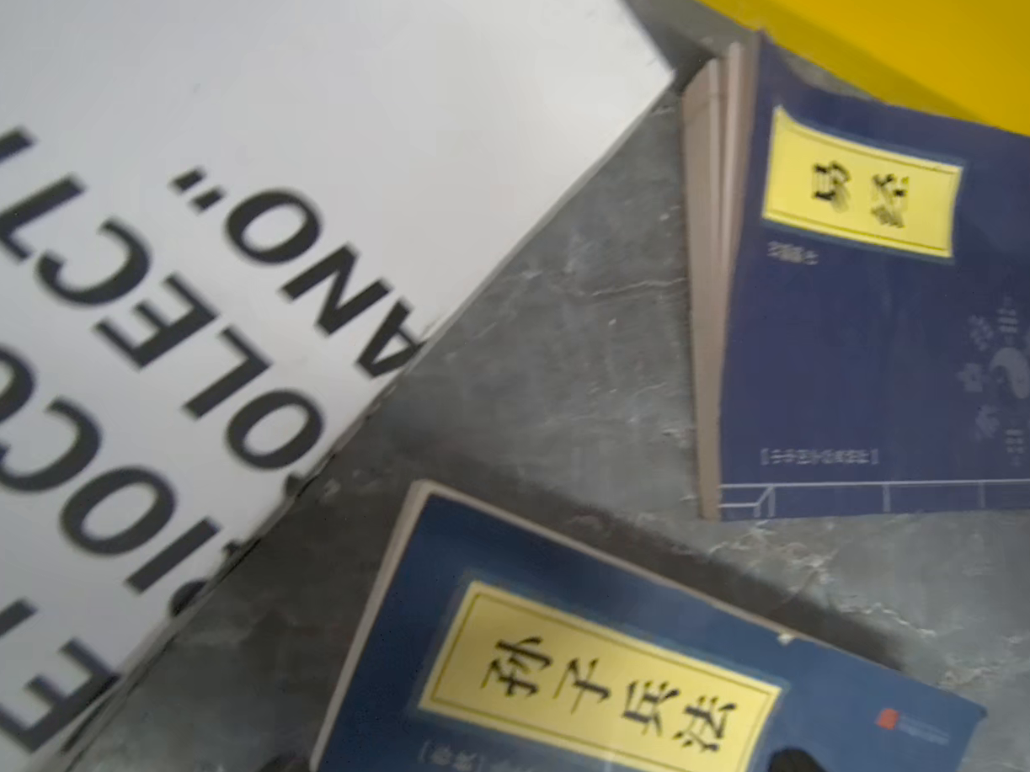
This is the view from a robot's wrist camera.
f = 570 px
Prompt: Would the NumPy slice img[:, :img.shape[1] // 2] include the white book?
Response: Yes

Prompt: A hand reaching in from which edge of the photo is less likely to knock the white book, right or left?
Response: Right

